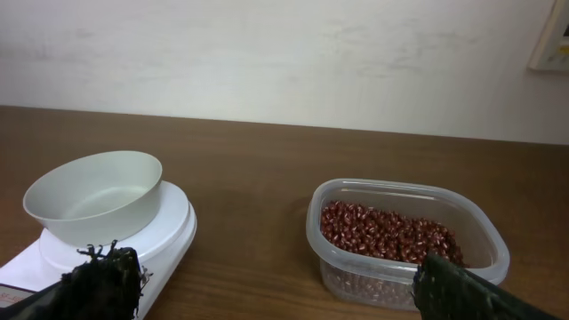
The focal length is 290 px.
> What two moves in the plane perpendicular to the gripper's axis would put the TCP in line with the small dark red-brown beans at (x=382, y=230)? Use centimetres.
right 9.5 and down 10.4
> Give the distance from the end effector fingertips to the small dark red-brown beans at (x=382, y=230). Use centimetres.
20.6
